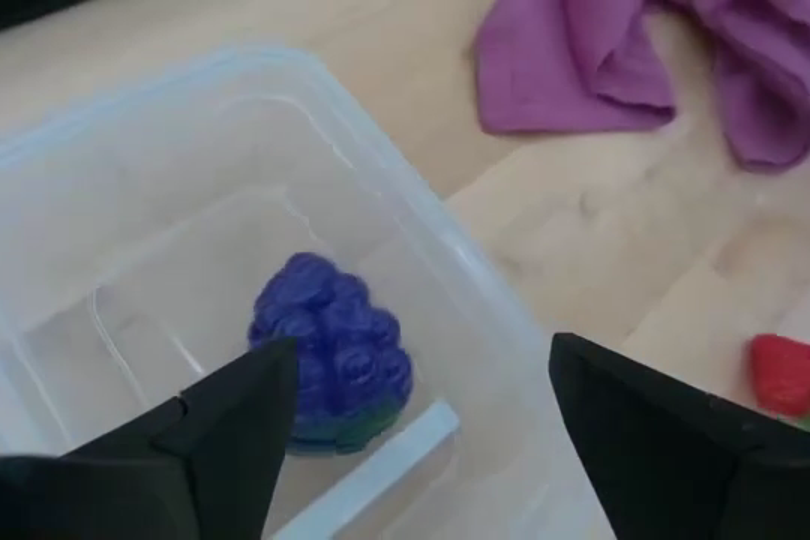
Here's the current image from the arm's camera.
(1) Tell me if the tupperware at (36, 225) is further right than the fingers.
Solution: nope
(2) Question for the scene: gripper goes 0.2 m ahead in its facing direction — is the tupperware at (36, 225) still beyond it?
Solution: nope
